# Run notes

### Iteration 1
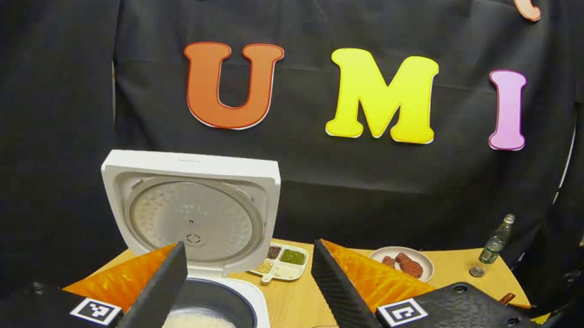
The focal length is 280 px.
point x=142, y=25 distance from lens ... 688 millimeters.
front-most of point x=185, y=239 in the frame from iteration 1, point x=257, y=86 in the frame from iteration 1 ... Point x=185, y=239 in the frame from iteration 1.

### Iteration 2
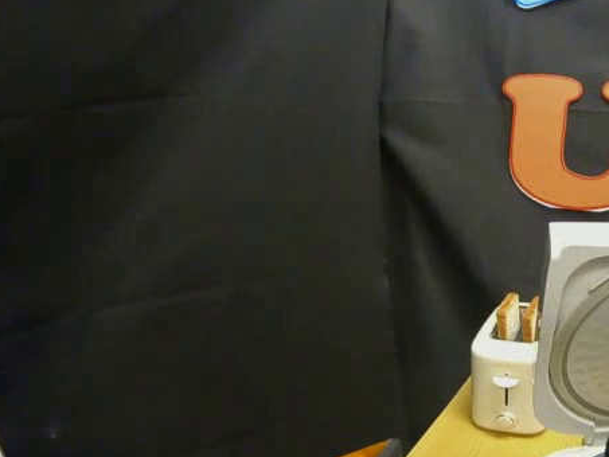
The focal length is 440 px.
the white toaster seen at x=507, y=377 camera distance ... 482 millimeters.
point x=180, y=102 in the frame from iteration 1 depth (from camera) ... 787 millimeters.
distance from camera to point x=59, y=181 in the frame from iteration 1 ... 611 millimeters.

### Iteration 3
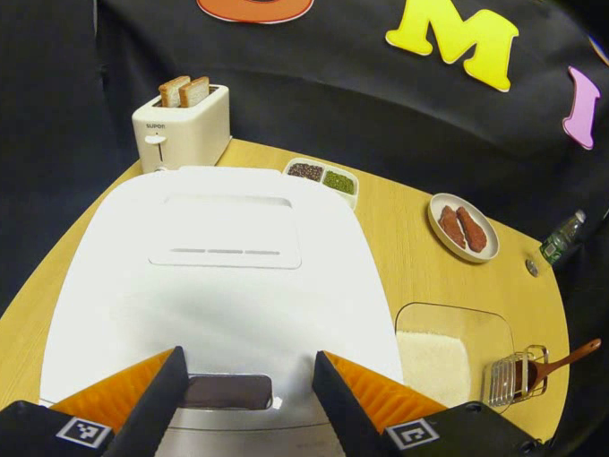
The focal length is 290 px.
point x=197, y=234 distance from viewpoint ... 192 millimeters.
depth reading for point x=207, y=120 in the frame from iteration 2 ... 665 millimeters.
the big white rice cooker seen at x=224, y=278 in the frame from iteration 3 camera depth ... 172 millimeters.
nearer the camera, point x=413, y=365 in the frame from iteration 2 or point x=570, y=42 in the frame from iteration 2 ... Point x=570, y=42 in the frame from iteration 2.
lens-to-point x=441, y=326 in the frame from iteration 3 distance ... 366 millimeters.
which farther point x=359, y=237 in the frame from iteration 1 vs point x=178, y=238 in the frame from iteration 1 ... Point x=359, y=237 in the frame from iteration 1.
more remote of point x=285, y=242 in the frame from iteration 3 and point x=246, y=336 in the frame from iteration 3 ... Point x=285, y=242 in the frame from iteration 3.
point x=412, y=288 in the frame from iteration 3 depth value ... 428 millimeters.
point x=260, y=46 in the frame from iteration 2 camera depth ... 688 millimeters.
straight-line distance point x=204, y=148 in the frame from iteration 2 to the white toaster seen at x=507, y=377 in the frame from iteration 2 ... 585 millimeters.
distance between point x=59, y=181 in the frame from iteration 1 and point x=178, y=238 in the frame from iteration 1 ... 593 millimeters.
